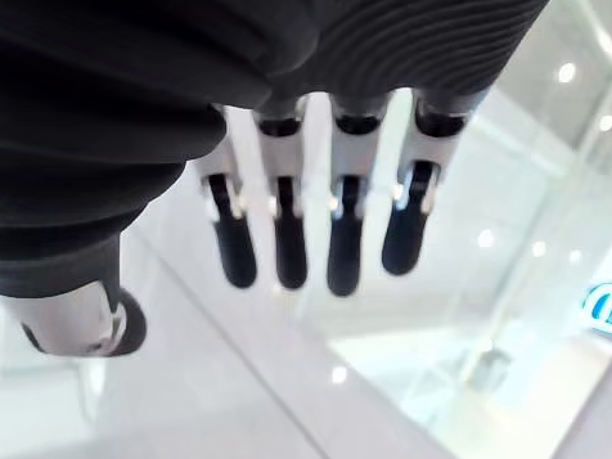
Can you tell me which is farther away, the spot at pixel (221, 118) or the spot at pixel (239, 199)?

the spot at pixel (239, 199)

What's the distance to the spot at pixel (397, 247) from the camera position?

6.2 inches

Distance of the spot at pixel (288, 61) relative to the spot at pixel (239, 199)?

3.4 inches

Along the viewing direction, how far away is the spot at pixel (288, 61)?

2.3 inches

